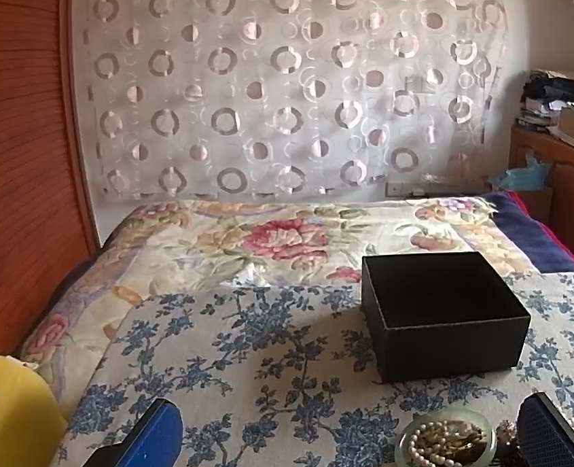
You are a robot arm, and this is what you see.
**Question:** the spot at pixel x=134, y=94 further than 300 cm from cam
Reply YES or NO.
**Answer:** NO

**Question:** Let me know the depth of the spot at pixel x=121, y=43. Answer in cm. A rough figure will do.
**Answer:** Its depth is about 194 cm.

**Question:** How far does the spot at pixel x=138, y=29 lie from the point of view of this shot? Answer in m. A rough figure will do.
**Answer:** Close to 1.92 m.

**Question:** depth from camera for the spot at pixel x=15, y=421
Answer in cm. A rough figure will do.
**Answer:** I'd say 45 cm.

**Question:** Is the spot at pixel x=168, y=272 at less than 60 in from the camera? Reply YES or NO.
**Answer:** YES

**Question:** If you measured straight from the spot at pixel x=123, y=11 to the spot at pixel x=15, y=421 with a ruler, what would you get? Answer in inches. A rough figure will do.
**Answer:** Estimated: 82 in.

